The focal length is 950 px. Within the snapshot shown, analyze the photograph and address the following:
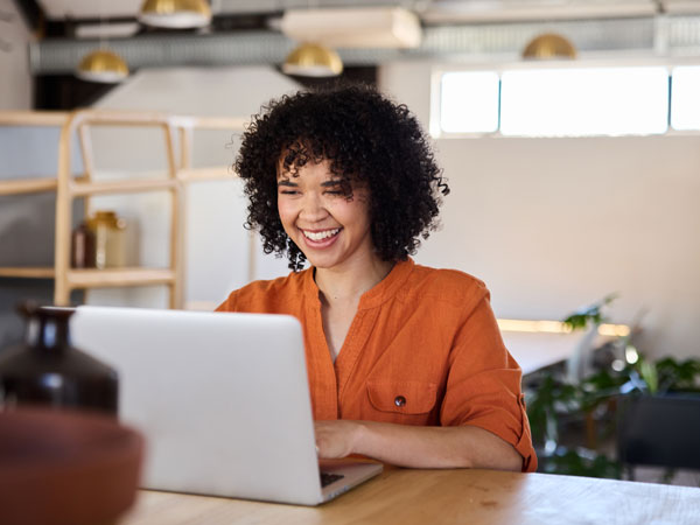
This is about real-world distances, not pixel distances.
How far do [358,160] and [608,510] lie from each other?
0.93 m

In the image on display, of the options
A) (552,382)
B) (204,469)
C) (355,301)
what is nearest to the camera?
(204,469)

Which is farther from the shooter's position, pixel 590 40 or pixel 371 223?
pixel 590 40

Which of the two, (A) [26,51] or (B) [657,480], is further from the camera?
(A) [26,51]

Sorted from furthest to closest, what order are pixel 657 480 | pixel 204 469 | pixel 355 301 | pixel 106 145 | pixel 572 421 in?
pixel 106 145 > pixel 572 421 > pixel 657 480 > pixel 355 301 > pixel 204 469

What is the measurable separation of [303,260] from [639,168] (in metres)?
5.88

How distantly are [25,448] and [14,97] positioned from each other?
9.62m

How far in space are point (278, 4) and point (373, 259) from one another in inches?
281

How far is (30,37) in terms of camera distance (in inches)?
377

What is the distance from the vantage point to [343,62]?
8547mm

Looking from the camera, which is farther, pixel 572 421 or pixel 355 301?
pixel 572 421

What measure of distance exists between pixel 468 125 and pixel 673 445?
474 centimetres

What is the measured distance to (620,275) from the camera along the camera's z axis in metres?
7.66

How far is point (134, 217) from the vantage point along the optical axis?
4.51 meters

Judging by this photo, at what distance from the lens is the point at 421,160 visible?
6.92ft

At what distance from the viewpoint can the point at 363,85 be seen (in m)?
2.13

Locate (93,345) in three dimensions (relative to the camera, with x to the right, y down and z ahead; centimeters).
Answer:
(-31, 10, 114)

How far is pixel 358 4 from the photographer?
27.7ft

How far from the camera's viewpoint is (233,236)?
5223mm

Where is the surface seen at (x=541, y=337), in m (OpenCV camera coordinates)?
(1.19, 0.47, 5.89)

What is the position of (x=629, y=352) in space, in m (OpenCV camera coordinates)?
(1.26, 0.41, 4.27)

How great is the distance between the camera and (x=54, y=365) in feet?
2.11

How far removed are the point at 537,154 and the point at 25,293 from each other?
487cm
